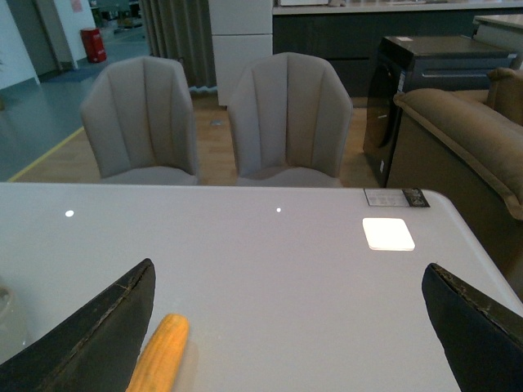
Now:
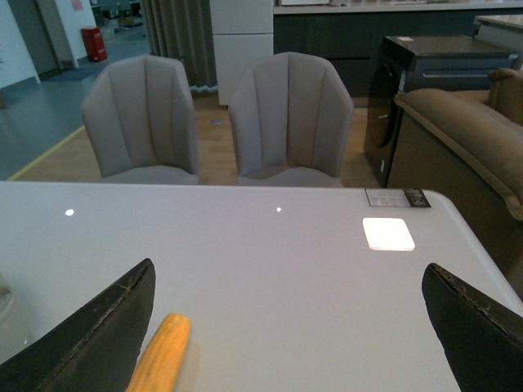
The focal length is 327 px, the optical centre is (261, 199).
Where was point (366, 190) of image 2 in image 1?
[365, 190]
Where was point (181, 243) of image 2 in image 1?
[180, 244]
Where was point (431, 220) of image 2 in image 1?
[430, 220]
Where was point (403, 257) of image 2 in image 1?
[403, 257]
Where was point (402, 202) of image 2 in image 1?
[401, 201]
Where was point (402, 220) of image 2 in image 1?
[401, 220]
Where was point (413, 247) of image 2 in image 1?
[412, 247]
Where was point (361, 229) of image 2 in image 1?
[361, 230]
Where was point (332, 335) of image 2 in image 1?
[330, 335]
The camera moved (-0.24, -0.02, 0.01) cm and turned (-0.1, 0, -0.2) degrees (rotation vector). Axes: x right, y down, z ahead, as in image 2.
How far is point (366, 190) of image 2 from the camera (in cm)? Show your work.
Match in image 1: (365, 190)
Lens distortion: small
Without the rotation = (365, 190) rotated by (0.1, 0, 0.2) degrees = (365, 190)
Shift in x = 365 - 366 = -1 px, too small to triangulate
Estimated depth: about 79.8 cm
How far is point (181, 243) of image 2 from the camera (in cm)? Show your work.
Match in image 1: (180, 244)
Lens distortion: small
Without the rotation = (180, 244) rotated by (0.1, 0, 0.2) degrees = (180, 243)
Shift in x = 180 - 181 = -1 px, too small to triangulate
Estimated depth: about 65.0 cm
